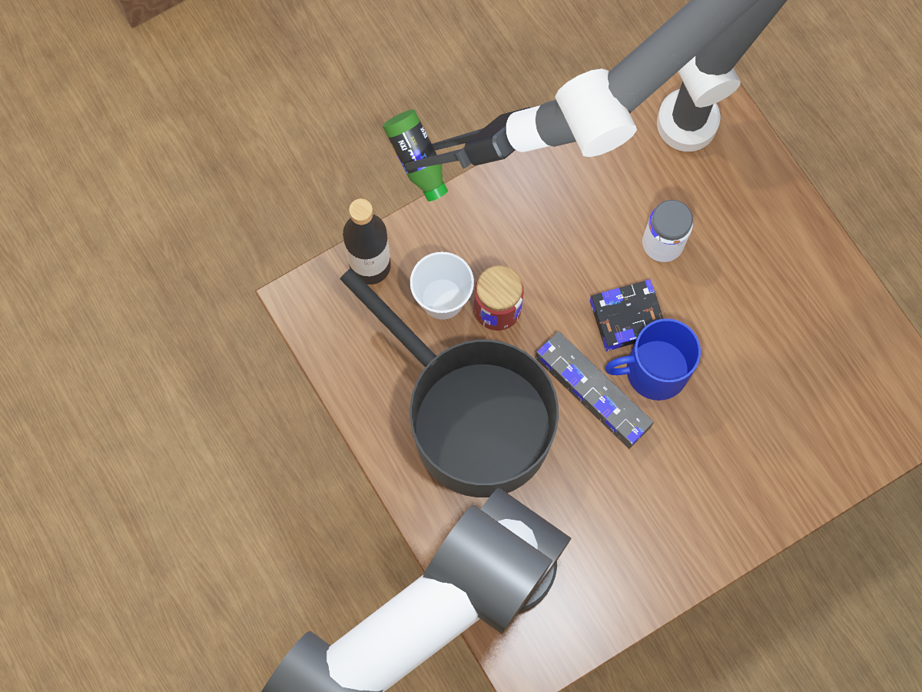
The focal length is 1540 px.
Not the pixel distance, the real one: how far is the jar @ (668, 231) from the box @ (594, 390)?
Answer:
0.24 m
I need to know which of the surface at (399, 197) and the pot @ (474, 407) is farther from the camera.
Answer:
The surface at (399, 197)
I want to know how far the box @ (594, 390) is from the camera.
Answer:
2.15 m
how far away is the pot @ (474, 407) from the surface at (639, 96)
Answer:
0.60 m
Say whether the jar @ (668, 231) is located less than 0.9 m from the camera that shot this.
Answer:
No
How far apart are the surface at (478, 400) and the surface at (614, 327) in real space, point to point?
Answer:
0.22 m
